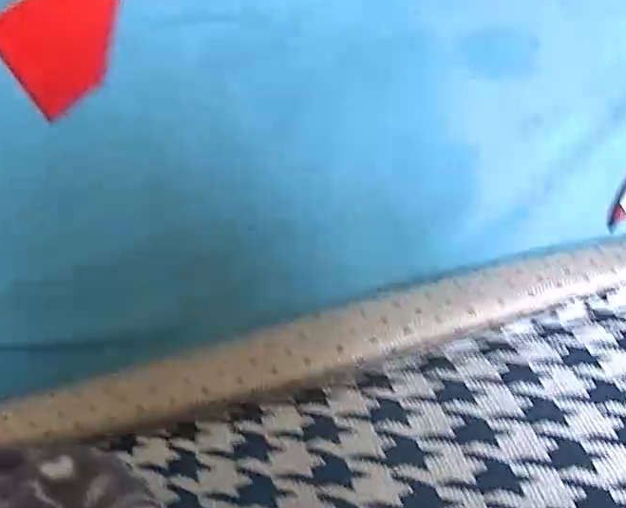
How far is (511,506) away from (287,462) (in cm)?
7.8

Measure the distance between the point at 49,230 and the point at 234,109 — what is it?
8.8 cm

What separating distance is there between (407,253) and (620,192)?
4.13 inches

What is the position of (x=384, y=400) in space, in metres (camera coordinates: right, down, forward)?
(0.026, 0.053, 0.251)

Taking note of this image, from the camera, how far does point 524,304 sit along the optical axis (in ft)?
0.909

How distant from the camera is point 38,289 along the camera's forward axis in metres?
0.276

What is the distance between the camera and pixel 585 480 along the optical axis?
0.657ft

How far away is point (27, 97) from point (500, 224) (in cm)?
20.4

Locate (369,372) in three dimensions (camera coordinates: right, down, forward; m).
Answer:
(0.022, 0.045, 0.266)

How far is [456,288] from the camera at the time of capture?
29.0cm

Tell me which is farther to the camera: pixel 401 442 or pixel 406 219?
pixel 406 219

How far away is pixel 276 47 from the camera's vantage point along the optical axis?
27.6 centimetres

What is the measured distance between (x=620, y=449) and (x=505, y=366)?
0.058 meters

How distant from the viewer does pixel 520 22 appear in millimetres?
287

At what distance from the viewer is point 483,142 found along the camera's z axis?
0.958 ft

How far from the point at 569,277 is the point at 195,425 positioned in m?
0.163

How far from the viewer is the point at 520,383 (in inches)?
9.61

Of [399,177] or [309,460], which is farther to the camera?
[399,177]

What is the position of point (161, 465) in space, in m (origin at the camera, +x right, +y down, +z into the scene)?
(-0.056, 0.074, 0.243)

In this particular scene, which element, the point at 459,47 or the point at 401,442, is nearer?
the point at 401,442

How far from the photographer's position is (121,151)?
0.897 feet
